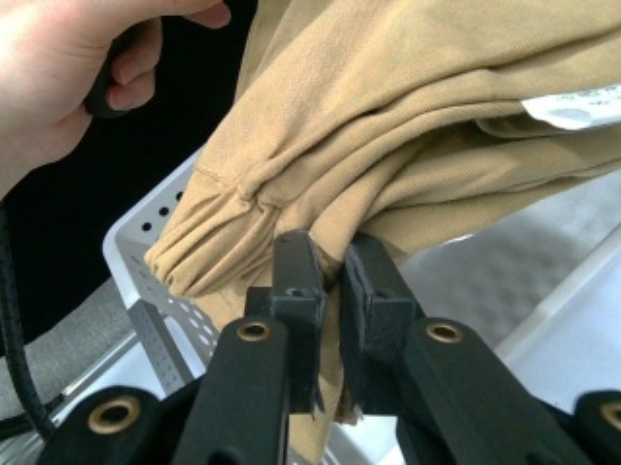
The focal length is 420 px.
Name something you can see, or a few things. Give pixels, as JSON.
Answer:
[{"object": "tag", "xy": [608, 103]}, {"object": "tan garment", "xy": [453, 107]}]

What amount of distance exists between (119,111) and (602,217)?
0.26m

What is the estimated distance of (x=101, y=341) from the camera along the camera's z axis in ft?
3.71

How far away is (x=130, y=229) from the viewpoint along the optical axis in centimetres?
26.3

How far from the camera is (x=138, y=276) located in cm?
24.4

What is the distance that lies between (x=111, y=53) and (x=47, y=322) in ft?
3.55

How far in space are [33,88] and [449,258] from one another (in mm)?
234

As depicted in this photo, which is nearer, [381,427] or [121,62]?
[121,62]

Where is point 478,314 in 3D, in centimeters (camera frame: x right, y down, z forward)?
(9.4, 4.6, 24.5)

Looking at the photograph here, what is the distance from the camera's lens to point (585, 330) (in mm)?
223

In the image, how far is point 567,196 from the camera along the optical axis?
0.26 m

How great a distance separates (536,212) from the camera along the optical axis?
0.868 feet

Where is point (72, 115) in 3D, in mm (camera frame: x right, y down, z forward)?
(-103, -51, 175)

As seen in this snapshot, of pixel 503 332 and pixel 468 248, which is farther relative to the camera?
pixel 468 248

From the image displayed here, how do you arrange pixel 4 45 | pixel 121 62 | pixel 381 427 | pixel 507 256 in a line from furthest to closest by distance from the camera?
pixel 507 256, pixel 381 427, pixel 121 62, pixel 4 45

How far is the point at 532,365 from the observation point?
223mm

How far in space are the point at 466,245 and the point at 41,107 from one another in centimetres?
23.7

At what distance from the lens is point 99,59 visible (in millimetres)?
155
